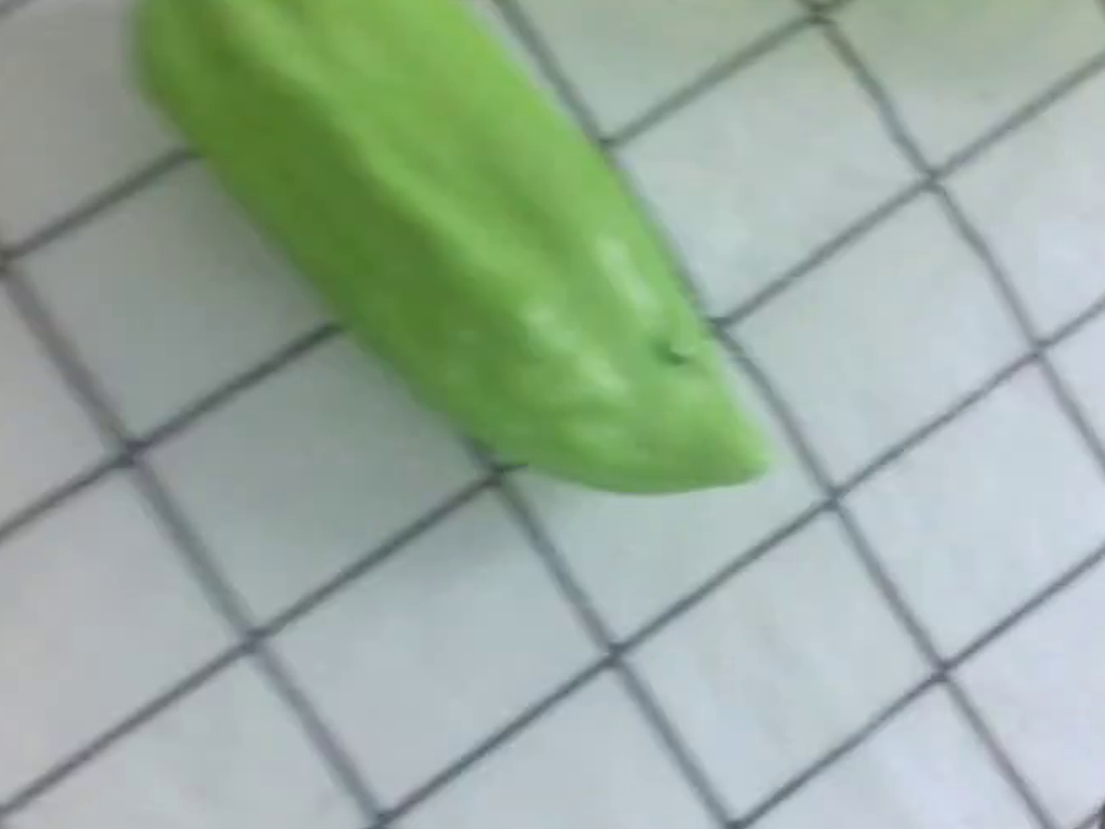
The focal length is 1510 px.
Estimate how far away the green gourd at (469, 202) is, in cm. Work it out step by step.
Actual size ≈ 5.2 cm
Edge pixels: (338, 321), (567, 116)
Size in the image = √((567 - 338)² + (321 - 116)²) = 307 px
Depth = focal length · actual size / size in the image = 1510 · 5.2 / 307 = 25.6 cm
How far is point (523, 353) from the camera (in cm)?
24.2
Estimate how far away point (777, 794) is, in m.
0.281
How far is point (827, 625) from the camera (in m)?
0.287
